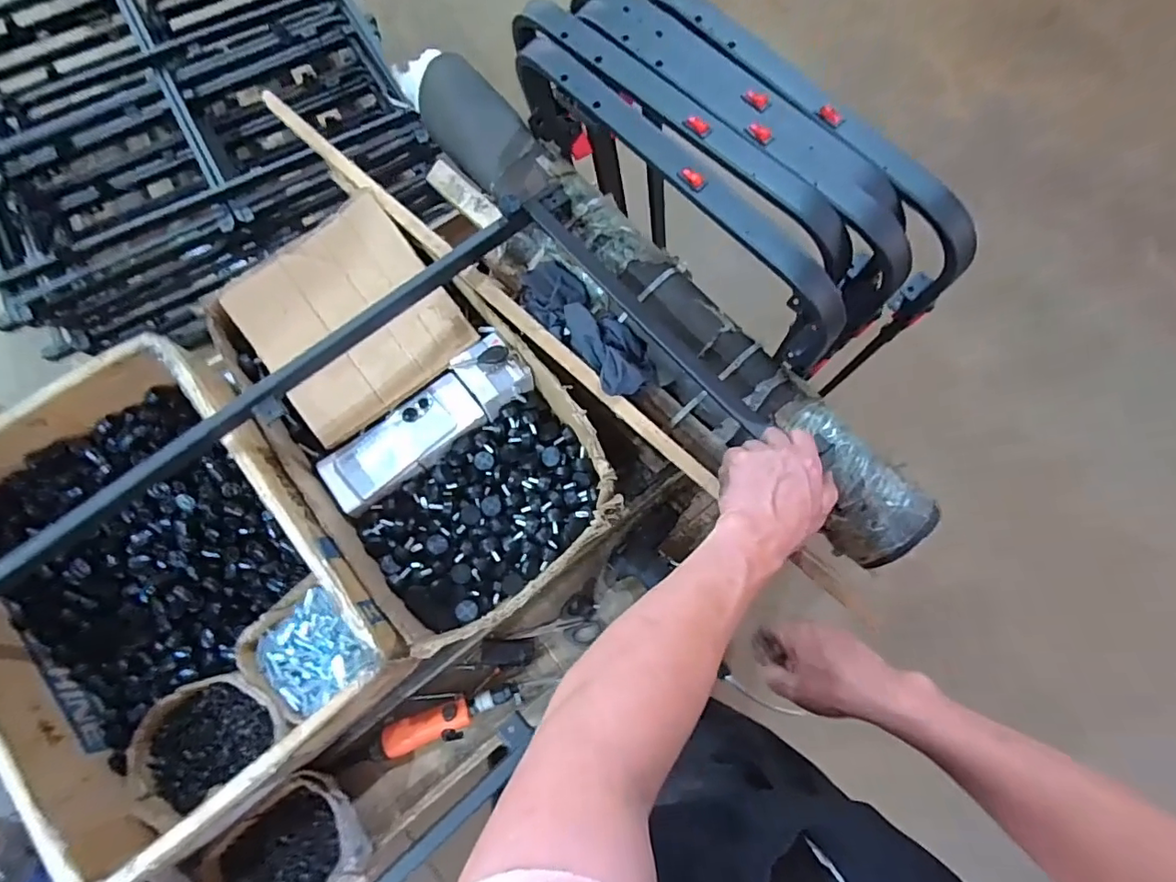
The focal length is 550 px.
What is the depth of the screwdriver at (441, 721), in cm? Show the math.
Edge pixels: (377, 745), (521, 696)
True size across the view: about 20.7 cm
Size in pixels = sqrt((521 - 377)^2 + (745 - 696)^2) = 152 px
Depth = focal length * true size / size in pixels = 550 * 20.7 / 152 = 74.9 cm
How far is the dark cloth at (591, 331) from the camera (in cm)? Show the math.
Edge pixels: (529, 270), (642, 388)
True size across the view: about 21.1 cm
Size in pixels = sqrt((642 - 529)^2 + (388 - 270)^2) = 163 px
Depth = focal length * true size / size in pixels = 550 * 21.1 / 163 = 71.2 cm
